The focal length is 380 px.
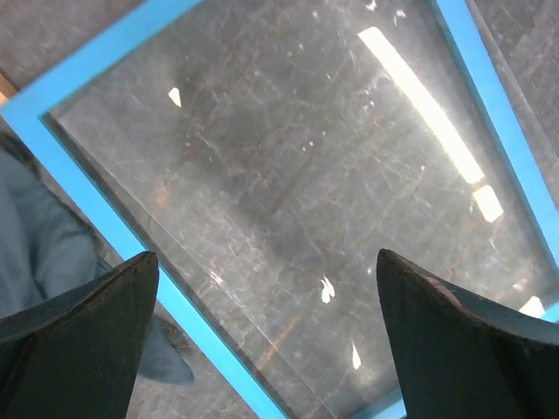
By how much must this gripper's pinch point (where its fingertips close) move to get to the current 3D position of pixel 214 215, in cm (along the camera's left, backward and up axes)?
(5.1, -17.7, 1.4)

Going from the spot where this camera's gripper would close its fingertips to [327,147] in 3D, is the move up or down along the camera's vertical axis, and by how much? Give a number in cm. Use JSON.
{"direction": "up", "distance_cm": 7.2}

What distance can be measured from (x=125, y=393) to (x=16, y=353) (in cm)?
5.8

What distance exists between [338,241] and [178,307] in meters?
0.153

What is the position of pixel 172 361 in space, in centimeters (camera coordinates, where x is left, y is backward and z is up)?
(9.2, -32.1, -13.1)

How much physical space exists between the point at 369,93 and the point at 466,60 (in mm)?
79

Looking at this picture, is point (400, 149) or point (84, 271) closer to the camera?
point (84, 271)

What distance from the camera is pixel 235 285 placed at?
1.131 feet

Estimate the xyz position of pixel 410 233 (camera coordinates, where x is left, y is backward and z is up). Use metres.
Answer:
(-0.122, -0.353, -0.022)

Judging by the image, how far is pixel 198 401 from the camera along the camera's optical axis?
37.1 cm

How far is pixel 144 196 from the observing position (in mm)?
314

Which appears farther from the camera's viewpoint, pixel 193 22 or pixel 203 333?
pixel 203 333

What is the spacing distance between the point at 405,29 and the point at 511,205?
191mm

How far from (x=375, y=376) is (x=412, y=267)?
1.041 ft

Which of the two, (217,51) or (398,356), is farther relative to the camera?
(217,51)

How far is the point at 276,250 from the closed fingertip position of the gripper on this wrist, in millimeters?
193

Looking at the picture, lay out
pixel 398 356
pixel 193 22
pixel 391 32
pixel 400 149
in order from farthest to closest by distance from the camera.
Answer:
pixel 400 149 → pixel 391 32 → pixel 193 22 → pixel 398 356

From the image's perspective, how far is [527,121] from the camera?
1.116 feet

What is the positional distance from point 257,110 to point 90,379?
25.2 cm

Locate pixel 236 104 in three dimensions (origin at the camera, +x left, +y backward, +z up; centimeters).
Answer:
(3.5, -30.5, 8.5)

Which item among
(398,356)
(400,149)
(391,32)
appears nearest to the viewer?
(398,356)

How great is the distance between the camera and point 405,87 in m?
0.319

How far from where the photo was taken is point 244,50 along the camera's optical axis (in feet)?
0.971

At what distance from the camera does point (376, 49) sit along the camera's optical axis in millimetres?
309

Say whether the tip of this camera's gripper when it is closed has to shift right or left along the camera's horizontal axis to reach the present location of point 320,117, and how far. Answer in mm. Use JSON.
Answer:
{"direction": "right", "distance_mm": 40}

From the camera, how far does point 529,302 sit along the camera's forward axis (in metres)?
0.387

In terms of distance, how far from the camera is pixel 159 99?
29.7 centimetres
